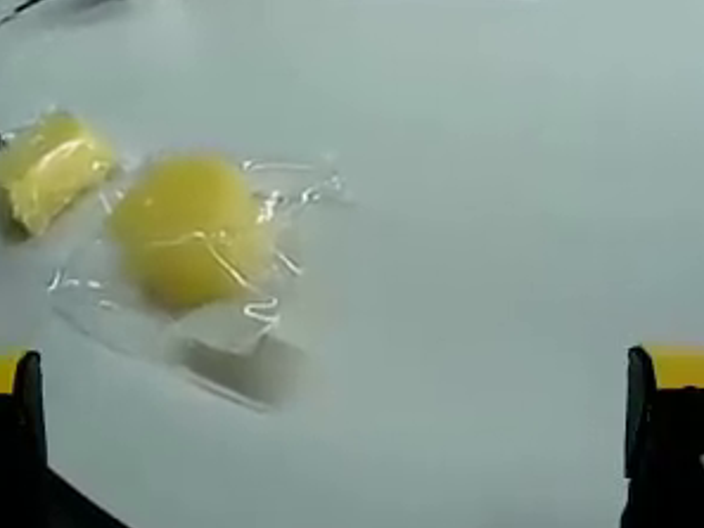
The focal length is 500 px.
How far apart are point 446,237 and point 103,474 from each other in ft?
0.635

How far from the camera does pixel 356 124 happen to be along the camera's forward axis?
0.335m

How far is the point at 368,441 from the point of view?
0.590ft

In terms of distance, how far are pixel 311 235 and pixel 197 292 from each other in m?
0.068

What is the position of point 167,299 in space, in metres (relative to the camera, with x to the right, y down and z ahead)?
(-0.091, 0.021, 0.237)

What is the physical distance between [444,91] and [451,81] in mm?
15

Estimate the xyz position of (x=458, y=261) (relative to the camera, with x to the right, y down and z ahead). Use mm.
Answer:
(50, 0, 235)

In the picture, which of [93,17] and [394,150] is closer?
[394,150]

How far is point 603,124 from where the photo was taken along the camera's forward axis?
29.4 centimetres

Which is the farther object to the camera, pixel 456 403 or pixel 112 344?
pixel 112 344

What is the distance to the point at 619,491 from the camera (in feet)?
0.479

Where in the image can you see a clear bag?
[188, 235]

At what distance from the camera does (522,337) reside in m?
0.200

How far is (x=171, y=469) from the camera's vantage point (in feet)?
0.583

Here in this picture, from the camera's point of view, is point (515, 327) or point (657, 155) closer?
point (515, 327)

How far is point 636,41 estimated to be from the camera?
37.3 centimetres

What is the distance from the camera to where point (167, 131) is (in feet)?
1.204

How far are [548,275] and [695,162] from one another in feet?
0.454
